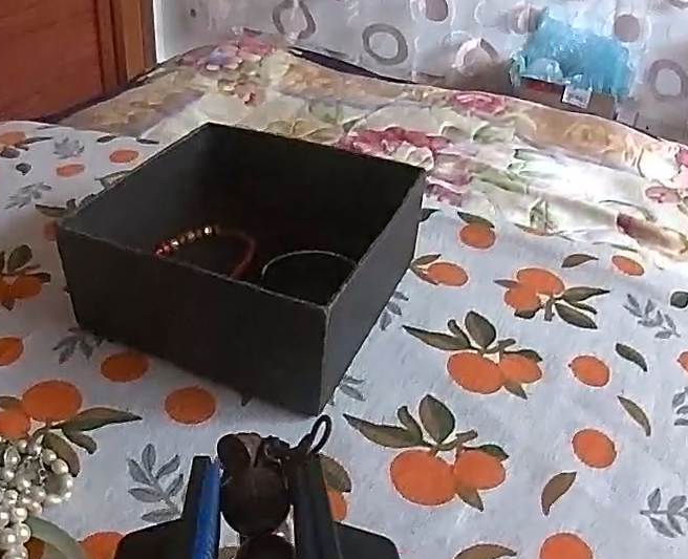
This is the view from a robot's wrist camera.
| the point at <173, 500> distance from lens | 21.8cm |
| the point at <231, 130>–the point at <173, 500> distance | 20.6cm |
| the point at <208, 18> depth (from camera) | 222.0cm |
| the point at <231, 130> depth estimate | 34.4cm |
